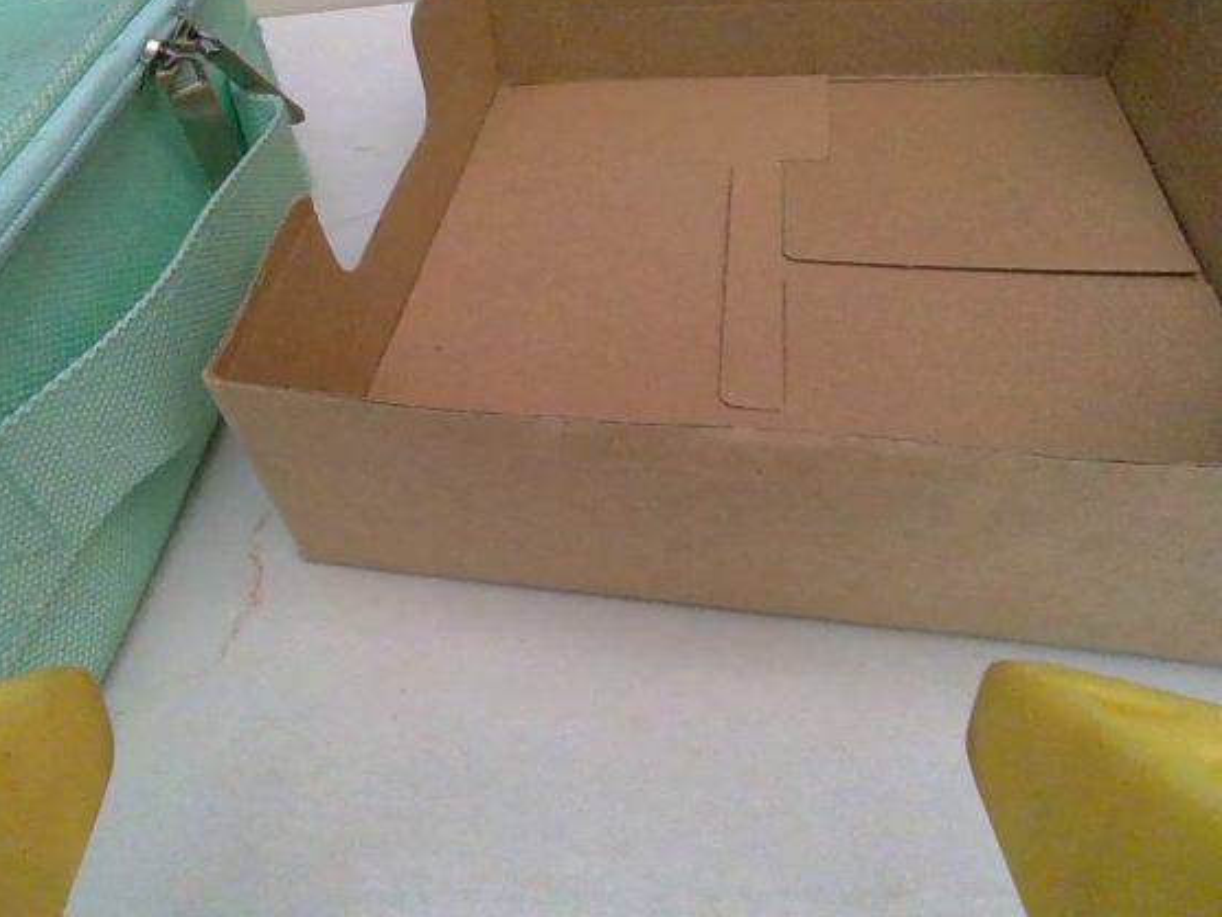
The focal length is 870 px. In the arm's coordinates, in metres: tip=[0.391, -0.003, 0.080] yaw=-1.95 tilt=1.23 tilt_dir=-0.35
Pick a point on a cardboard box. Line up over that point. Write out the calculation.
Cardboard box: pixel (786, 281)
Where the gripper would land: (577, 887)
Gap right in the picture ~ 0.063 m
Gap up in the picture ~ 0.140 m
Picture right, in the arm's axes = (cos(yaw), sin(yaw)) = (cos(-1.95), sin(-1.95)) = (-0.370, -0.929)
Picture up, in the arm's axes = (-sin(yaw), cos(yaw)) = (0.929, -0.370)
Move = gap right * picture right + gap up * picture up = 0.063 * (-0.370, -0.929) + 0.140 * (0.929, -0.370) = (0.107, -0.110) m
Target = tip + move = (0.391, -0.003) + (0.107, -0.110) = (0.498, -0.113) m
Length of the move = sqrt(0.107**2 + (-0.110)**2) = 0.153 m
Lined up before moving (within 0.02 m)? 0.153 >= 0.02, so no
